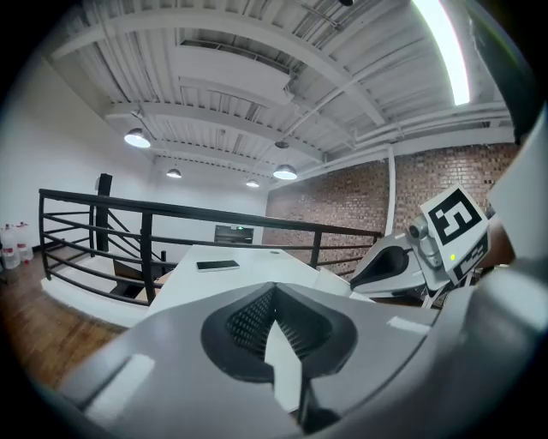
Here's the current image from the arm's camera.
[INFO] the surface at (193, 123) depth value: 8.2 feet.
[INFO] camera range to the surface at (172, 282): 1.0 feet.
[INFO] the surface at (192, 170) depth estimate: 16.3 feet.
[INFO] distance camera to the surface at (184, 195): 16.2 feet.
[INFO] the surface at (228, 281) distance to camera: 1.2 feet.
[INFO] measured depth of the surface at (252, 119): 7.9 feet.
[INFO] the surface at (172, 282) / the surface at (184, 195) distance: 19.6 feet.
[INFO] the surface at (159, 270) z distance from camera: 11.9 feet.
